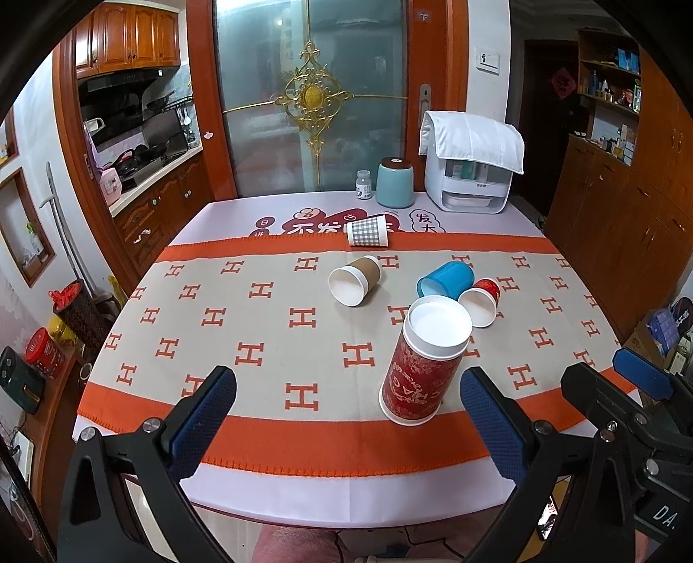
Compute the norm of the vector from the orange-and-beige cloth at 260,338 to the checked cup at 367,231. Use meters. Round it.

0.32 m

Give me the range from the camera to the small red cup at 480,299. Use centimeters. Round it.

42 cm

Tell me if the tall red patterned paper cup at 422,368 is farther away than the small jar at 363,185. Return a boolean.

false

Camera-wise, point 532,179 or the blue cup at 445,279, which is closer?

the blue cup at 445,279

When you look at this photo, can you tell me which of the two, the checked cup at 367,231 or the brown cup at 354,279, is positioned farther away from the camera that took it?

the checked cup

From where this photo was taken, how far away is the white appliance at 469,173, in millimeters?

680 mm

